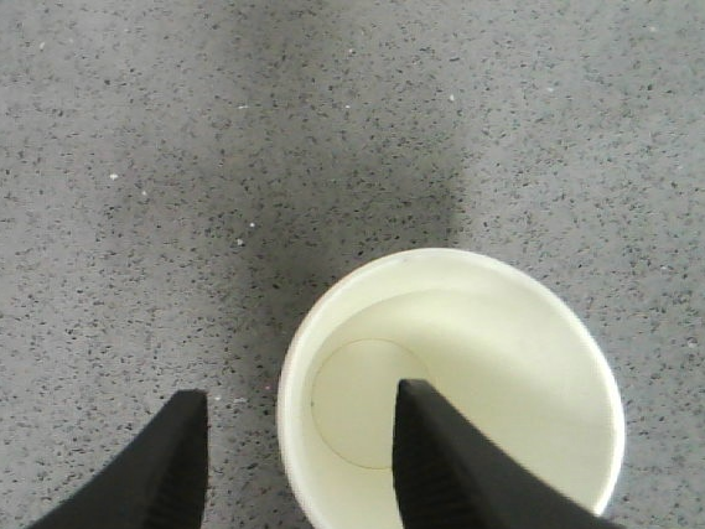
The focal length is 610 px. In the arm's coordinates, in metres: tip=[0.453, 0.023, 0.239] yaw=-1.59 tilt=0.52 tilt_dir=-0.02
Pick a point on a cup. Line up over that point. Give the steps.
Cup: pixel (498, 359)
Where the gripper would land: (295, 409)
Offset right in the picture ≈ 0.064 m
Offset up in the picture ≈ 0.013 m
Picture right, in the arm's axes = (cos(yaw), sin(yaw)) = (cos(-1.59), sin(-1.59)) = (-0.019, -1.000)
Picture up, in the arm's axes = (-sin(yaw), cos(yaw)) = (1.000, -0.019)
Move = offset right × picture right + offset up × picture up = 0.064 × (-0.019, -1.000) + 0.013 × (1.000, -0.019) = (0.012, -0.064) m
Goal = tip + move = (0.453, 0.023) + (0.012, -0.064) = (0.465, -0.041) m
Length of the move = √(0.012² + (-0.064)²) = 0.065 m
Lined up before moving (within 0.02 m)? 0.065 ≥ 0.02, so no
